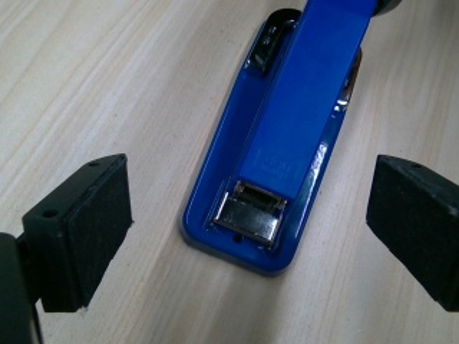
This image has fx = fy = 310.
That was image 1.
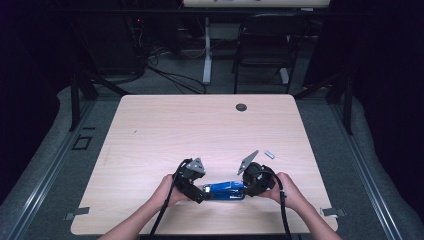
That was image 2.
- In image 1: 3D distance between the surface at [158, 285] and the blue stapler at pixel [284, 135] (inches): 3.1
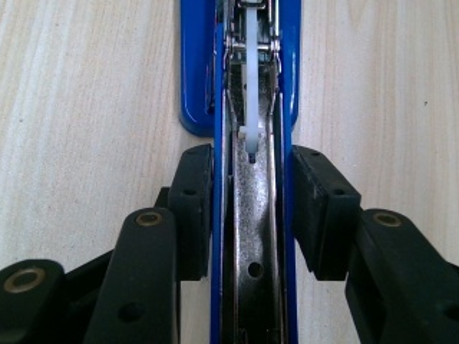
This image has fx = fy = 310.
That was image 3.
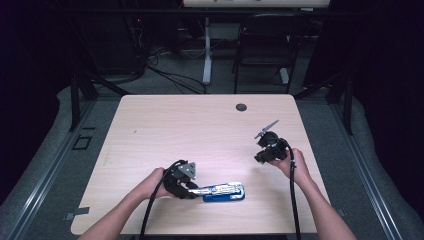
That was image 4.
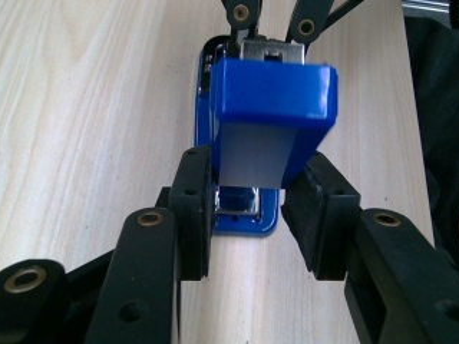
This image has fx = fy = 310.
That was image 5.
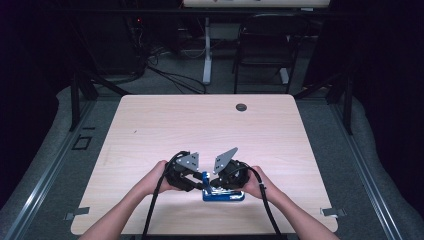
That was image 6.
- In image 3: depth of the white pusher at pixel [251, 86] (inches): 3.6
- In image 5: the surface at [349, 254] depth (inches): 3.0
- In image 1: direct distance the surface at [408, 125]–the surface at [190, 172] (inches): 4.8
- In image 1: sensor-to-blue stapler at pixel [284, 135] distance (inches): 4.4
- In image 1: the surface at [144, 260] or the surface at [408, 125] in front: surface at [144, 260]
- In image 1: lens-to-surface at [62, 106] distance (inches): 5.8
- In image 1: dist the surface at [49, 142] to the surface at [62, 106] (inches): 0.7
